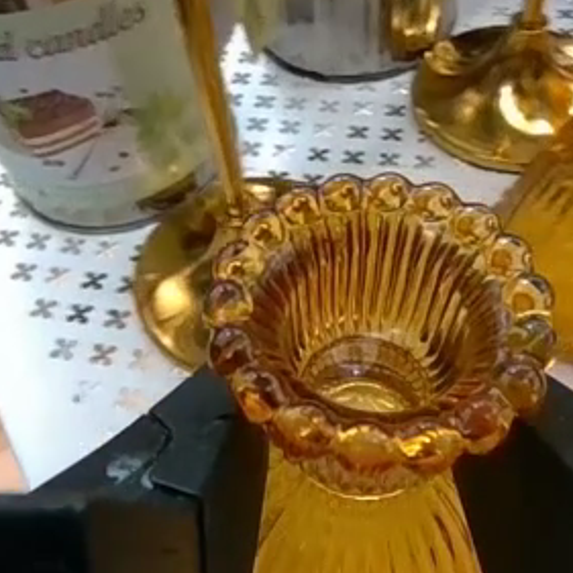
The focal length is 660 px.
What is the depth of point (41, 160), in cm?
17.5
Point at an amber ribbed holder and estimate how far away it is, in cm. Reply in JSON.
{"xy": [380, 302], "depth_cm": 9.2}
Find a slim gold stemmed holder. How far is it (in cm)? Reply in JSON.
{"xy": [510, 78], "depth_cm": 19.5}
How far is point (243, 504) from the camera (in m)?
0.082
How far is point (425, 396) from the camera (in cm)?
9.4
